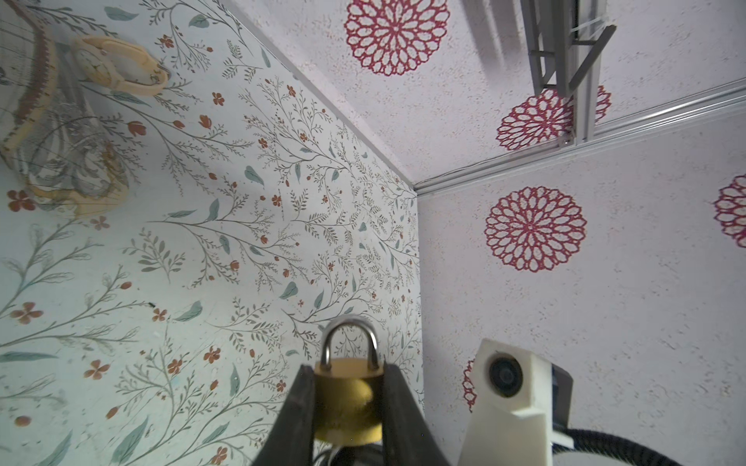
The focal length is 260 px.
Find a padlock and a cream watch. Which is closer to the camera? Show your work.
Padlock: pixel (348, 377), depth ≈ 8.2 cm
Cream watch: pixel (91, 47), depth ≈ 22.3 cm
Compare the depths: 8.2 < 22.3
Closer: padlock
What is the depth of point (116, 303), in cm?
23.1
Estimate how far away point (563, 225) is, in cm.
61.1
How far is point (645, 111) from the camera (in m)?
0.547
